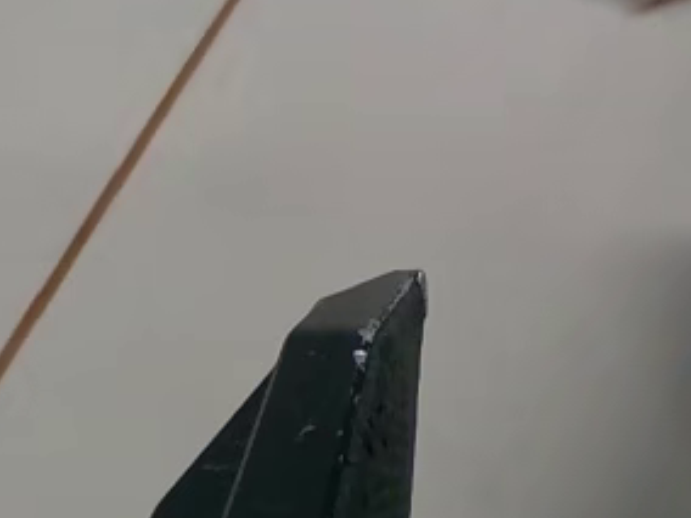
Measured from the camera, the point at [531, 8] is 9.5 inches away.
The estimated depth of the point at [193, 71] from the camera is 9.6 inches.
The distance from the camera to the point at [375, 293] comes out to 3.5 inches.
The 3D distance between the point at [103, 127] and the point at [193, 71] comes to 1.0 inches.
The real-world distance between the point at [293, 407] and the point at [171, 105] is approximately 7.1 inches.
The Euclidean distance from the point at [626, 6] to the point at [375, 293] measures 7.0 inches.
